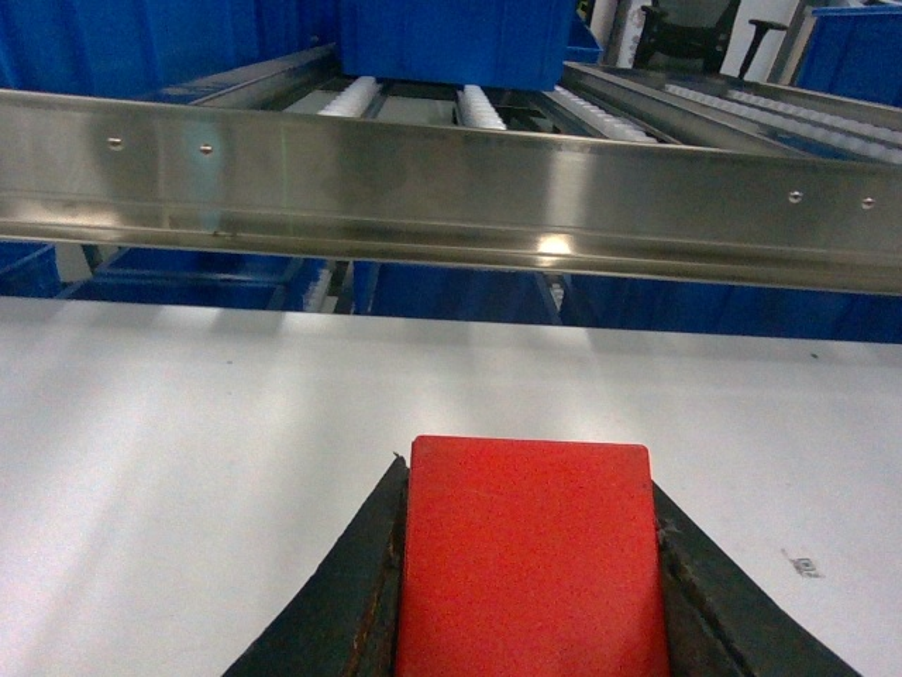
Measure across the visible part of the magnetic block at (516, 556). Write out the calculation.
Real size: about 3.4 cm
Opposite edges: (405, 556), (658, 556)
Size in the image = 658 - 405 = 253 px
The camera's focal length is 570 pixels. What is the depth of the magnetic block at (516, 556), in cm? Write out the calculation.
Distance = focal length * real size / size in the image = 570 * 3.4 / 253 = 7.7 cm
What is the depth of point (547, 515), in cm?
7.9
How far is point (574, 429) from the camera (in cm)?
42.5
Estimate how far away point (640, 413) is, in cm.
44.5
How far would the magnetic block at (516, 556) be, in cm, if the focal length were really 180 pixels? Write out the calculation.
Distance = focal length * real size / size in the image = 180 * 3.4 / 253 = 2.4 cm
